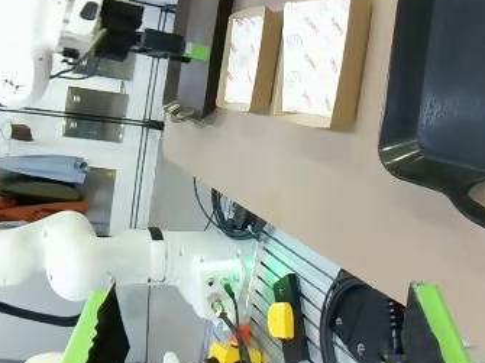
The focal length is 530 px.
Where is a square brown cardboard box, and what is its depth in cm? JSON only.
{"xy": [261, 96], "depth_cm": 70.1}
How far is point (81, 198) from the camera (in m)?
3.971
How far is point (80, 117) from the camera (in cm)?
398.1
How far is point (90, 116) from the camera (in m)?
4.010
